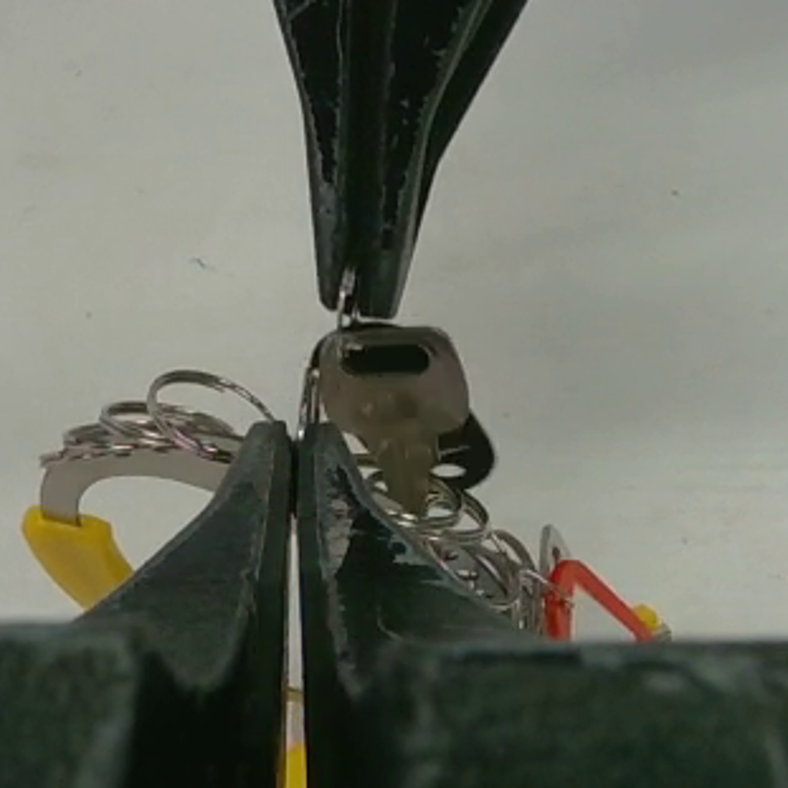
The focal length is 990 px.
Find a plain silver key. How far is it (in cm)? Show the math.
Position in the image: (394, 391)
Edges: (394, 328), (394, 500)
Span in pixels = 500 - 328 = 172 px
Real span ≈ 3.1 cm
Distance = focal length · real span / span in pixels = 990 · 3.1 / 172 = 17.8 cm
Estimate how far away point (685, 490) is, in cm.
28.6
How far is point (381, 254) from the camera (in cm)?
15.6
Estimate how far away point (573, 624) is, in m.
0.273
